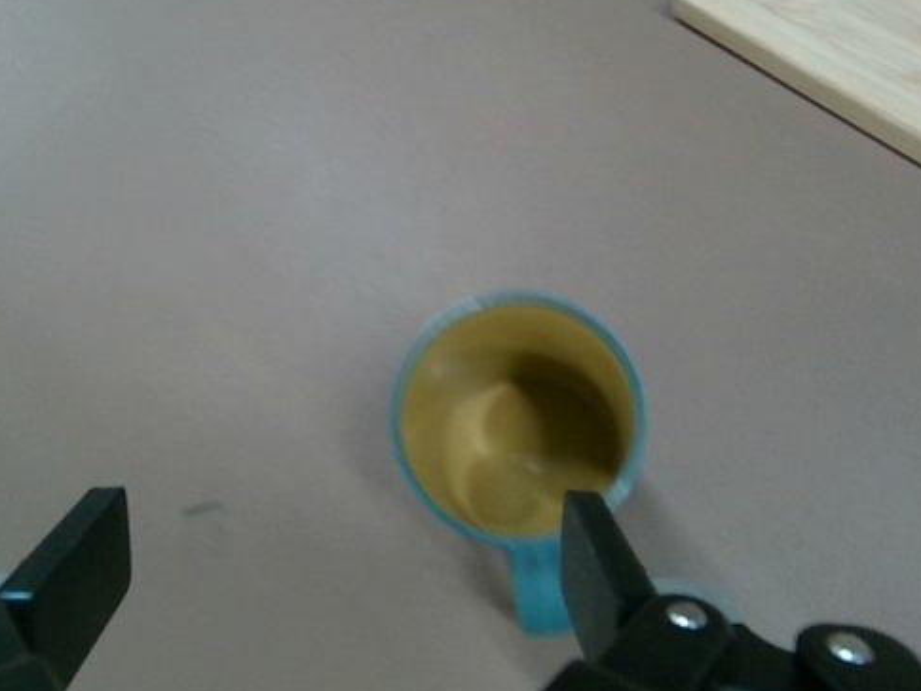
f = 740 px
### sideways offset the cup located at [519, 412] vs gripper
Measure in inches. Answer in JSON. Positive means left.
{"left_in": -2.6}

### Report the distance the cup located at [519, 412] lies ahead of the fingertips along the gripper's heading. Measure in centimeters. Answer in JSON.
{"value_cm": 16.4}

